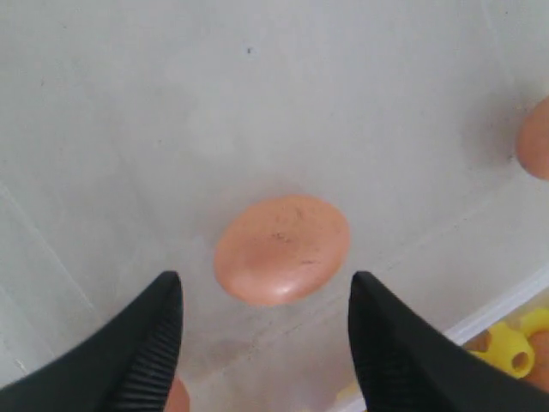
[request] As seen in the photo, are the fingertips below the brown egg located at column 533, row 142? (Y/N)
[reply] Y.
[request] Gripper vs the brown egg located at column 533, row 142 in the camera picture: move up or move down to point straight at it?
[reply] The gripper should go up.
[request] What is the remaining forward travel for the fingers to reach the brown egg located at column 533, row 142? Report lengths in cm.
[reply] It's 8.1 cm.
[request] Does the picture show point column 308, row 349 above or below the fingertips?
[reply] Point column 308, row 349 appears below the fingertips in the picture.
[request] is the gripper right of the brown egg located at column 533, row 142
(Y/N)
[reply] N
